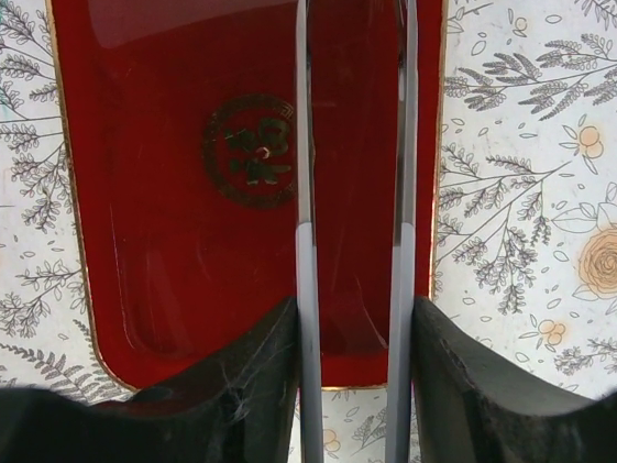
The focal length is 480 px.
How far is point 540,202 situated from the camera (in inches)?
9.55

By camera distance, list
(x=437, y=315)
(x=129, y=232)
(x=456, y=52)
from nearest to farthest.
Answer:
1. (x=437, y=315)
2. (x=456, y=52)
3. (x=129, y=232)

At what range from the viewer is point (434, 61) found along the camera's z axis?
22.6 cm

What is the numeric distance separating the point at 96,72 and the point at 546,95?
0.713ft

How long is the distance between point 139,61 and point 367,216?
0.429 feet

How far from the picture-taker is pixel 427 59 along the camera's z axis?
22.6 cm

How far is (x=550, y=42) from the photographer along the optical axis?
0.741ft

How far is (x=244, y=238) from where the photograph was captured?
0.814 ft

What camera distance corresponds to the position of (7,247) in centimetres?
25.3

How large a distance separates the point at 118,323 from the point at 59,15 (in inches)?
5.78

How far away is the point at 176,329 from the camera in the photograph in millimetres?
259

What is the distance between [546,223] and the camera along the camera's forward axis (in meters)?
0.245

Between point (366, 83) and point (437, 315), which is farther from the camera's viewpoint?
point (366, 83)

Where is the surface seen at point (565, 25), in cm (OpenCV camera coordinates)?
(12.7, -10.1, 22.4)

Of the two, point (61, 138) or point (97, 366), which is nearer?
point (61, 138)

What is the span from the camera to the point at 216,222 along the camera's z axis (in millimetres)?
247

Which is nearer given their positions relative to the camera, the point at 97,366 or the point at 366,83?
the point at 366,83

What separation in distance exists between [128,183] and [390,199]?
13.1cm

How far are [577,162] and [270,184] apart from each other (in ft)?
0.528

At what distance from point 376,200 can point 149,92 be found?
0.396ft

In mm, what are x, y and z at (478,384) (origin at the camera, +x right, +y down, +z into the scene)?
(28, 25, 74)

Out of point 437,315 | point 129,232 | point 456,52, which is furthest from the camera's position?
point 129,232

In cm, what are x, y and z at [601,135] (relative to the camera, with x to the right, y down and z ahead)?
(15.3, -5.0, 23.5)
